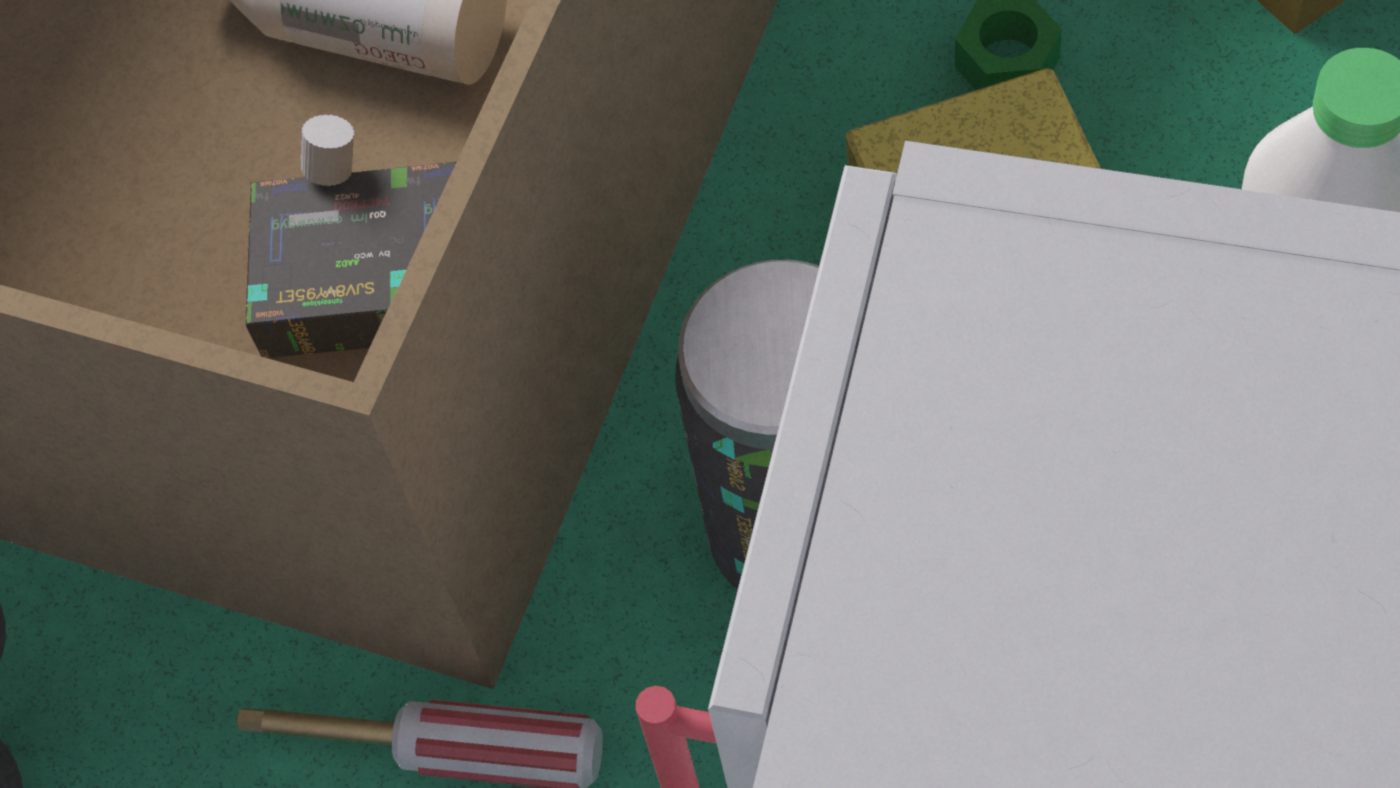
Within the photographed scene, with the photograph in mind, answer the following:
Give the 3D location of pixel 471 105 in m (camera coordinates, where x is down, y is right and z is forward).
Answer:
(-0.124, -0.098, 1.038)

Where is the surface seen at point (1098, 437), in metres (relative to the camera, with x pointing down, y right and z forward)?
(0.011, 0.099, 0.600)

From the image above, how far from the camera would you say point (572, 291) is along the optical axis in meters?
0.879

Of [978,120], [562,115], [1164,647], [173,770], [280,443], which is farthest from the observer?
[978,120]

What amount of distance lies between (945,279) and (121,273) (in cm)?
49.4

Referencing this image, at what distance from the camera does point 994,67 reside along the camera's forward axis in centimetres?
100.1

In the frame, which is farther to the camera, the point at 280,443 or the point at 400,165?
the point at 400,165

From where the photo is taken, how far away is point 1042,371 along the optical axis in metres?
0.611

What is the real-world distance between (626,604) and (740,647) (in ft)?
1.125

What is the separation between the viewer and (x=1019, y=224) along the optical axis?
0.632 metres

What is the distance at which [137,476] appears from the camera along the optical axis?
0.839 meters

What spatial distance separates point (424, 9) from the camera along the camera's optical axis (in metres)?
1.002

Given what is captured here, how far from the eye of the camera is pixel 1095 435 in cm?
60.1

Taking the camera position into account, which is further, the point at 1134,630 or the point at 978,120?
the point at 978,120

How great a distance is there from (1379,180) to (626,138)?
0.889 feet

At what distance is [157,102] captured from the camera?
1055 millimetres

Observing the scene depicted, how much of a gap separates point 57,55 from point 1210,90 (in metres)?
0.502
